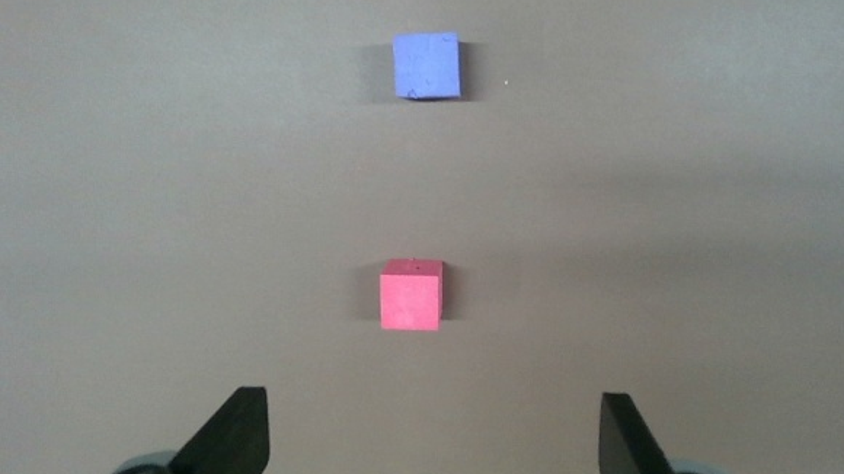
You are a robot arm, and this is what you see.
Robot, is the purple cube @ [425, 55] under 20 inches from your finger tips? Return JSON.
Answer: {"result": true}
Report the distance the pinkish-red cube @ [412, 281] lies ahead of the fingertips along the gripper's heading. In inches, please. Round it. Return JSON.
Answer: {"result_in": 16}
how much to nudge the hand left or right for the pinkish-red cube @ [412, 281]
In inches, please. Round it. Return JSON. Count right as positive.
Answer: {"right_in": -2}
